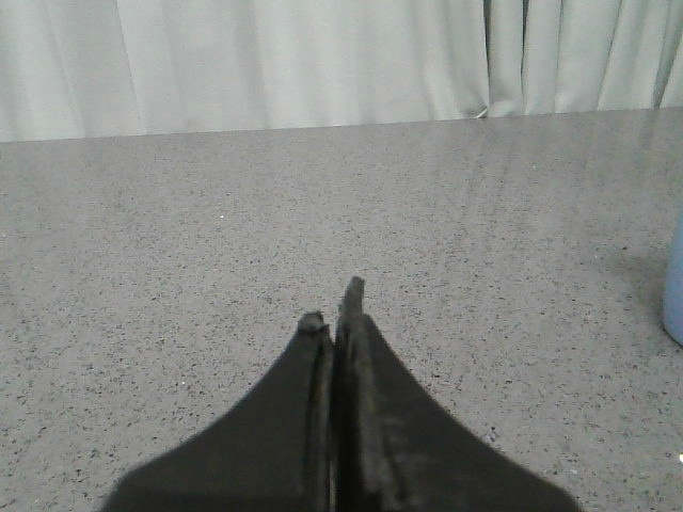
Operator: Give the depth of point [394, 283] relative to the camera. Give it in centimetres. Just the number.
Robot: 44.9
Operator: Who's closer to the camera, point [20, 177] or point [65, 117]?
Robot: point [20, 177]
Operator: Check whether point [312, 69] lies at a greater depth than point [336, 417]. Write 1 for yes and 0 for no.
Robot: 1
